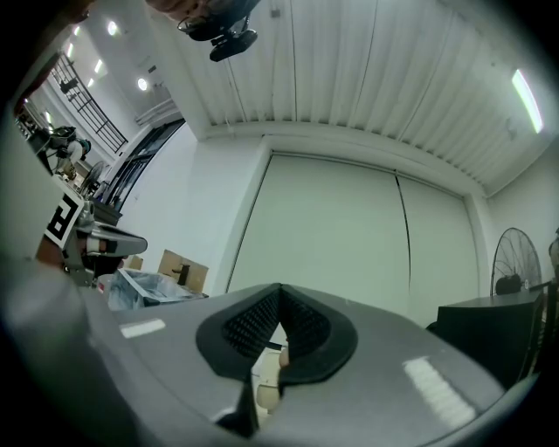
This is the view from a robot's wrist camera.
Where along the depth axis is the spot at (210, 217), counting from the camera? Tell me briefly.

It's about 114.9 cm away.

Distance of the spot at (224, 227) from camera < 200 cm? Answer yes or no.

yes

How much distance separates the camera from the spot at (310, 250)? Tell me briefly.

I'd say 115.4 cm.

